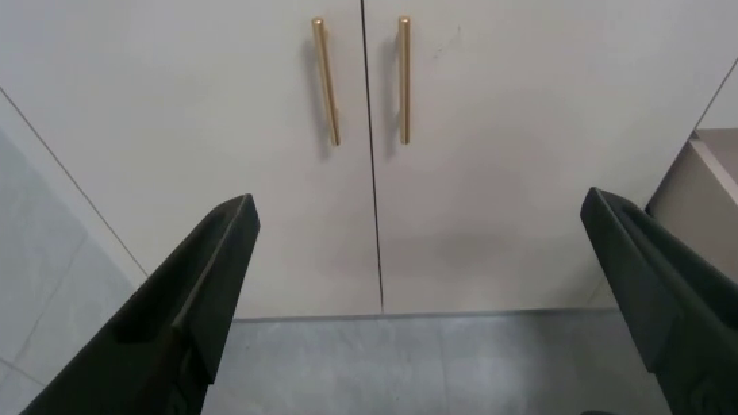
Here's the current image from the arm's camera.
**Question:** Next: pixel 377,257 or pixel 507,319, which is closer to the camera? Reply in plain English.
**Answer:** Going with pixel 377,257.

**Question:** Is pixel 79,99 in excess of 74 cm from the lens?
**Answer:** No

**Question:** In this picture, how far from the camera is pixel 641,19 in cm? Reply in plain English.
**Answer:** The depth is 42.2 cm.

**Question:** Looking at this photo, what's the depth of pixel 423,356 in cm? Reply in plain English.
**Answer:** About 89.6 cm from the camera.

